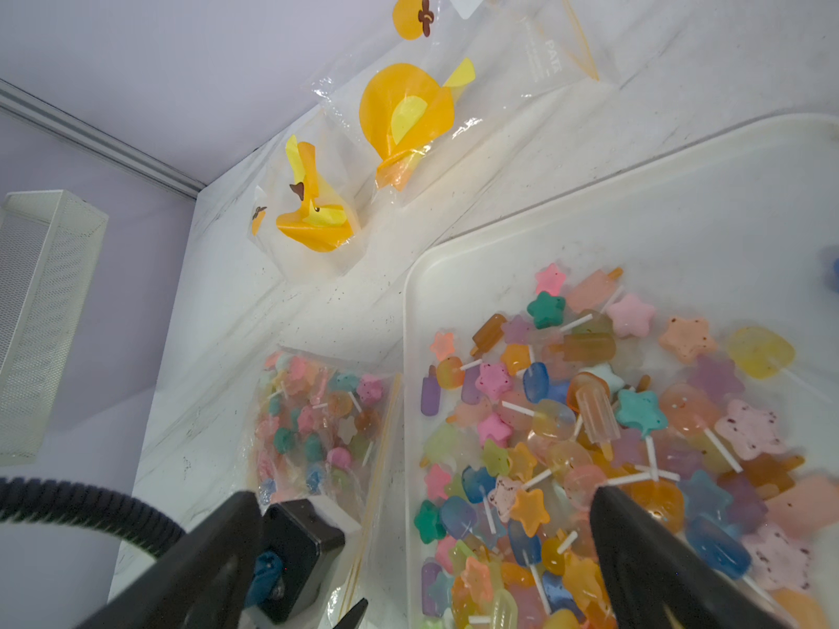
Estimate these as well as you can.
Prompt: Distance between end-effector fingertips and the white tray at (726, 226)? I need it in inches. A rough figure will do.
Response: 8 in

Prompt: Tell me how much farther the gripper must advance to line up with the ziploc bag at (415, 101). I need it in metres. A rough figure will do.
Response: 0.29 m

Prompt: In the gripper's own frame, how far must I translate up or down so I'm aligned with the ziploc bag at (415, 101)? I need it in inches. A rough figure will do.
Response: up: 4 in

